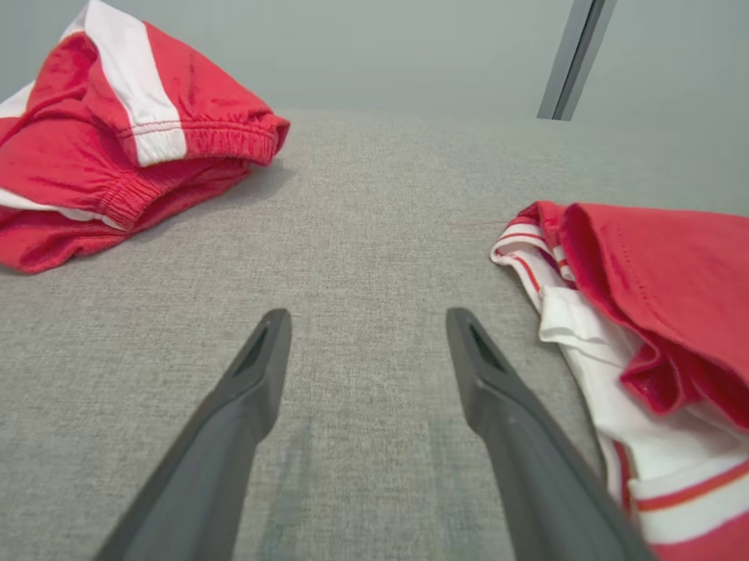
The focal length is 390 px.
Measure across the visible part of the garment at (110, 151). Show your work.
Physical size ≈ 15.1 cm
Endpoints: (3, 263), (203, 56)
Size in the image = √((203 - 3)² + (263 - 56)²) = 288 px
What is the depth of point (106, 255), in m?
0.194
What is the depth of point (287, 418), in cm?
13.8
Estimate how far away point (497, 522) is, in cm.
11.9
